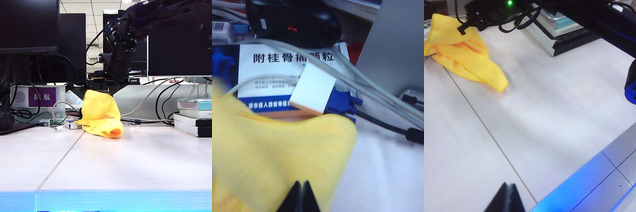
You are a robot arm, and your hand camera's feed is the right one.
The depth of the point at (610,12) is 308 mm.
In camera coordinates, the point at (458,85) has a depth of 542 mm.
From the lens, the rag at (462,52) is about 559 mm away.
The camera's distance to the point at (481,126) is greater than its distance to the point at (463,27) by 71 mm.
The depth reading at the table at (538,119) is 529 mm.
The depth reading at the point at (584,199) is 1157 mm.
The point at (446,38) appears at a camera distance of 529 mm.
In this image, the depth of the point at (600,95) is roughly 619 mm.
